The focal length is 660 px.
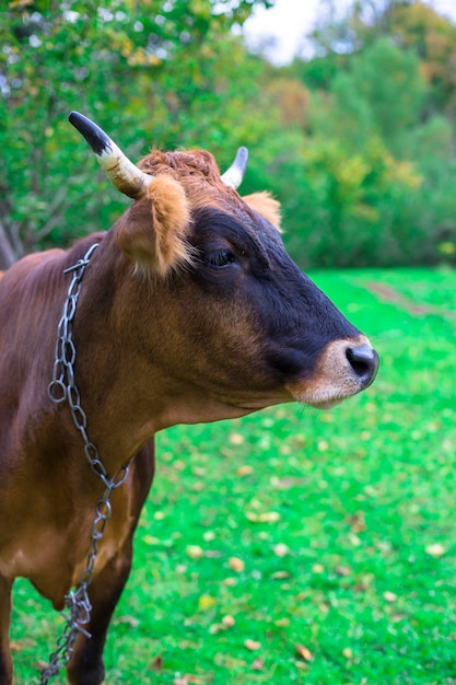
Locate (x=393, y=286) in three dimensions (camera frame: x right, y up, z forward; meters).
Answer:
(4.50, 1.53, 17.94)

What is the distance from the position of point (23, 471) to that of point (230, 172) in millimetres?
1472

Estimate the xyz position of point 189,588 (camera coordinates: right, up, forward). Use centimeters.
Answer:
(-27, -171, 460)

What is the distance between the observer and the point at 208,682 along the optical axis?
3.71 meters

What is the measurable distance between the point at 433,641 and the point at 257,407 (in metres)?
2.53

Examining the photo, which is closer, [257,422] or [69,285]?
[69,285]

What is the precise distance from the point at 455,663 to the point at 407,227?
23.3 metres

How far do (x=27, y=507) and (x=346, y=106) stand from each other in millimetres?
32126

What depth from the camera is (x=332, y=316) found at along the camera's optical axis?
2.20 meters

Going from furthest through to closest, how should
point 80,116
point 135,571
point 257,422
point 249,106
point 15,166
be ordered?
1. point 249,106
2. point 257,422
3. point 15,166
4. point 135,571
5. point 80,116

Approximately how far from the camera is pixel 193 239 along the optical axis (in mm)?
2148

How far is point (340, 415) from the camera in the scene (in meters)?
7.98

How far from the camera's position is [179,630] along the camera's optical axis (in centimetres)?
416

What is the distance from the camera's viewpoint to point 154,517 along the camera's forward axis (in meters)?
5.60

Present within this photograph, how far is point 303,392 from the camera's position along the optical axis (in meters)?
2.17

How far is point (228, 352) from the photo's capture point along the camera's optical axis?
7.25 ft

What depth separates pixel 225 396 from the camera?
2.32 m

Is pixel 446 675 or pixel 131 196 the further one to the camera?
pixel 446 675

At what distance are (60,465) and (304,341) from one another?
107 cm

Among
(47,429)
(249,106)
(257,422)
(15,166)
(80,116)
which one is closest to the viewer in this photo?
(80,116)

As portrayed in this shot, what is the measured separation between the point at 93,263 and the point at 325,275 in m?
18.3

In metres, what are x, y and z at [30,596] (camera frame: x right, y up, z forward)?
(-1.34, -1.73, 4.47)

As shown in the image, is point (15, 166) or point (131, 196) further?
point (15, 166)
